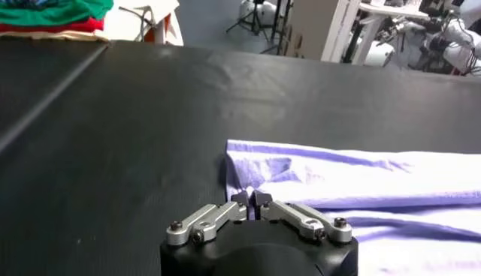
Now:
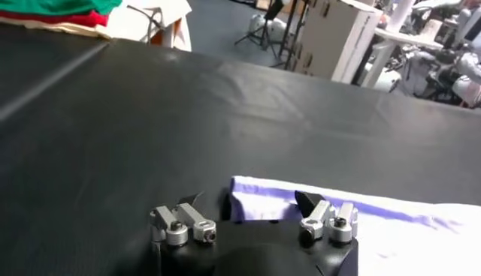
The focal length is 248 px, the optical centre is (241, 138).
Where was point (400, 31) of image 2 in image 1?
[385, 3]
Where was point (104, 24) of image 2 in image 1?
[101, 28]
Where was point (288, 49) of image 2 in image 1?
[279, 31]
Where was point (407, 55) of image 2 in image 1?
[397, 27]
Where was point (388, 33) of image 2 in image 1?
[372, 7]
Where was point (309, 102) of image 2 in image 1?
[290, 81]
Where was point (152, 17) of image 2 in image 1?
[143, 16]
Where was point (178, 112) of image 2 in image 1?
[176, 100]
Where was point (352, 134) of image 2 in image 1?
[328, 106]
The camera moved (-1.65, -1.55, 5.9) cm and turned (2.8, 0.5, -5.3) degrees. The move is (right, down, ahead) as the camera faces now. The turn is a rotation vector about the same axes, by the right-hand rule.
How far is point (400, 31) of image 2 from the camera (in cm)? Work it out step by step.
Same point in image 1: (385, 3)
Lens distortion: small
Without the rotation = (385, 3) rotated by (-2.8, -0.5, 5.3) degrees = (390, 32)
Parallax in x = 390 - 400 = -10 px
Pixels from centre = 390 - 241 = 149 px
Depth = (focal length · move right - pixels from centre · move ahead) / parallax = (248 · (-1.65) - 149 · 5.9) / (-10) = (-409.2 - 879.1) / (-10) = -1288.3 / (-10) = 128.8 cm
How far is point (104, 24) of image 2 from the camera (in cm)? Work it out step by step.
Same point in image 1: (101, 28)
Lens distortion: small
Without the rotation = (101, 28) rotated by (-2.8, -0.5, 5.3) degrees = (111, 29)
Parallax in x = 111 - 104 = 7 px, too small to triangulate
Depth ≈ 49.2 cm
